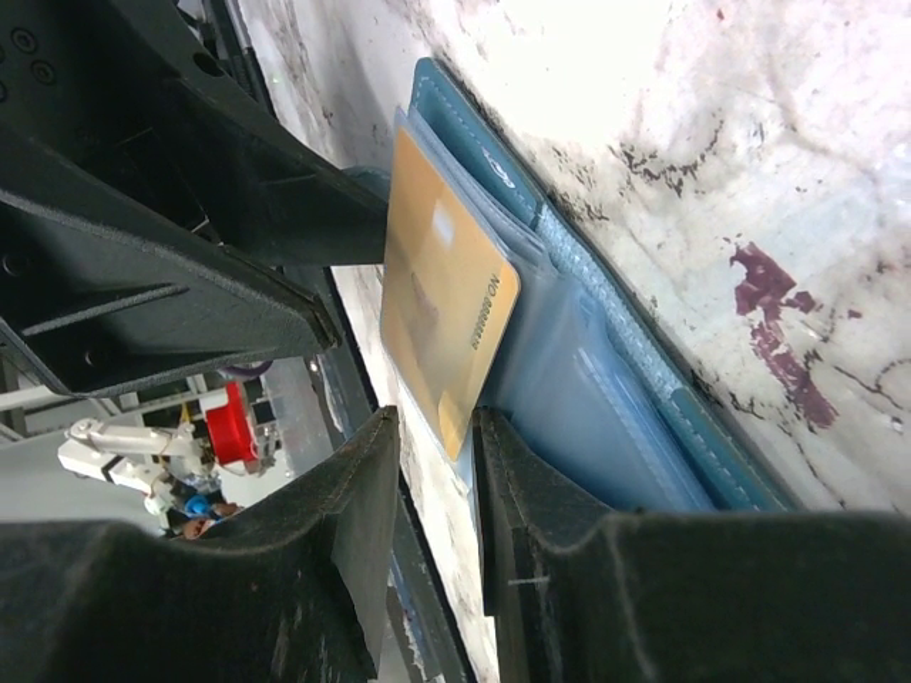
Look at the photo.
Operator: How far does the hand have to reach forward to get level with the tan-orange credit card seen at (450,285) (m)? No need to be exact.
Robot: approx. 0.02 metres
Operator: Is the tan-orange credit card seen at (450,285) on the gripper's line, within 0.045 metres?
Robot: yes
